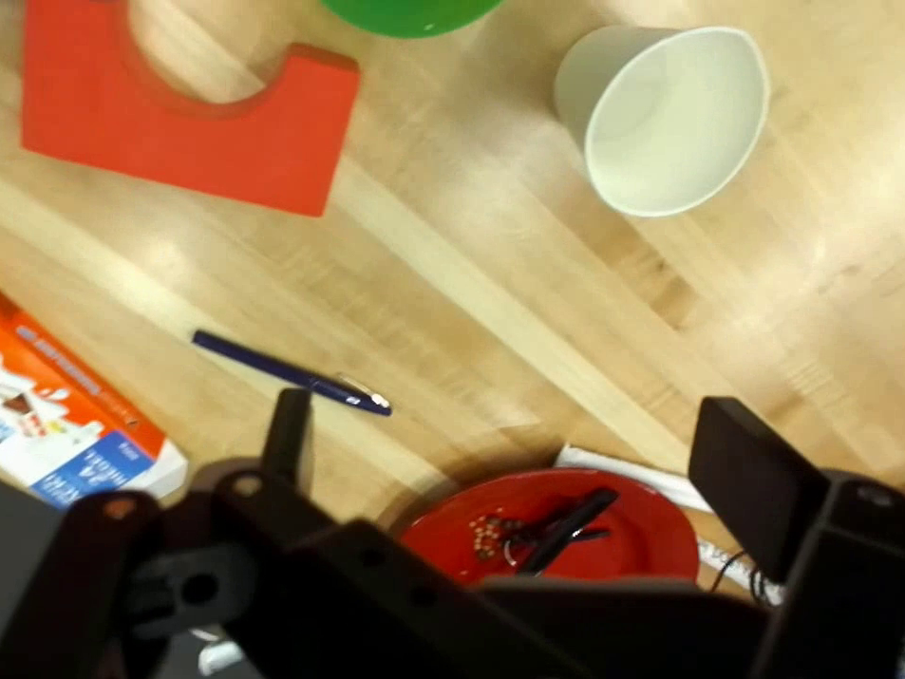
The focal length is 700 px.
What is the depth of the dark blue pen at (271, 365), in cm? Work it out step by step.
Actual span ≈ 14.1 cm
Endpoints: (191, 336), (392, 410)
Apparent span = √((392 - 191)² + (410 - 336)²) = 214 px
Distance = focal length × actual span / apparent span = 700 × 14.1 / 214 = 46.1 cm
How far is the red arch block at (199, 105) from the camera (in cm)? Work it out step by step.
Actual span ≈ 15.3 cm
Endpoints: (23, 63), (343, 140)
Apparent span = √((343 - 23)² + (140 - 63)²) = 329 px
Distance = focal length × actual span / apparent span = 700 × 15.3 / 329 = 32.6 cm
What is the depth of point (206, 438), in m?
0.492
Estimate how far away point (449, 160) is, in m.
0.393
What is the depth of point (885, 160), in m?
0.410
